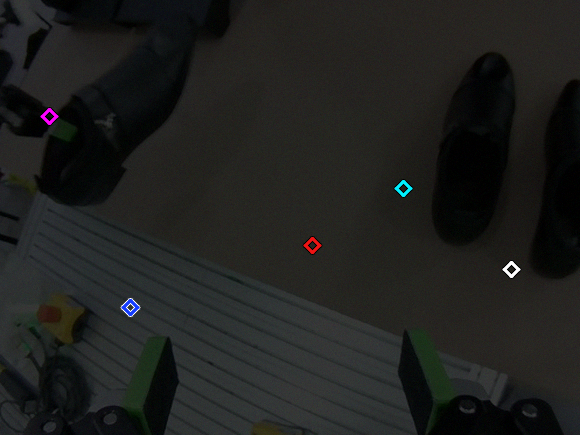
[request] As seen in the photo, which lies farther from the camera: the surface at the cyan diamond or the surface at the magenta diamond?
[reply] The surface at the cyan diamond
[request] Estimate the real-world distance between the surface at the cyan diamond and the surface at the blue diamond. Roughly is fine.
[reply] 0.55 meters
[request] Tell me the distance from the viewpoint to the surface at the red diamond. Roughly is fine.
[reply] 0.55 meters
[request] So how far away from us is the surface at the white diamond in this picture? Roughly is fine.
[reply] 0.47 meters
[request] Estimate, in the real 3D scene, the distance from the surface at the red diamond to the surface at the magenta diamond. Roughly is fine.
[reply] 0.36 meters
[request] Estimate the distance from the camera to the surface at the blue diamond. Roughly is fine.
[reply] 0.77 meters
